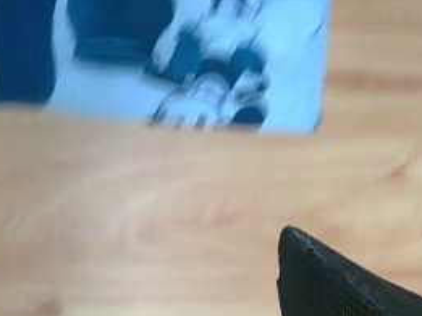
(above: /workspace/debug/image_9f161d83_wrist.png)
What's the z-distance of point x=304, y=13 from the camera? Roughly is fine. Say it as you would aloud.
thirty-nine centimetres
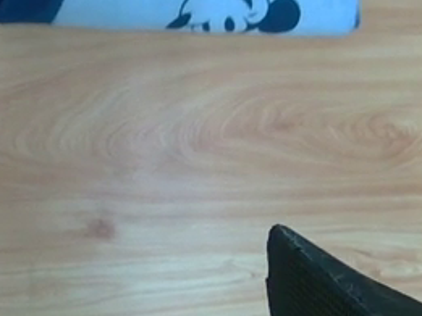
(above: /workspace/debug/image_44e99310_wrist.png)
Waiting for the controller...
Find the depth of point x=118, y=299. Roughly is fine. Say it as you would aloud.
thirty-six centimetres
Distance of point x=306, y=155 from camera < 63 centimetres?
yep
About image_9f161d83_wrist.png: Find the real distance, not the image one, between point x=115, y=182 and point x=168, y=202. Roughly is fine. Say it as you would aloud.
four centimetres
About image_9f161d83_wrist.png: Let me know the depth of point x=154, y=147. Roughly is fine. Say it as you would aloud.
thirty-nine centimetres
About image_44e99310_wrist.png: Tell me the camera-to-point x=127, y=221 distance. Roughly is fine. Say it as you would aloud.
thirty-six centimetres
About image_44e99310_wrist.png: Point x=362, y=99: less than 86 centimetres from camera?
yep
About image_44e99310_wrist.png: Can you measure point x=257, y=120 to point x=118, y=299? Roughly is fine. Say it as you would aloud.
thirteen centimetres
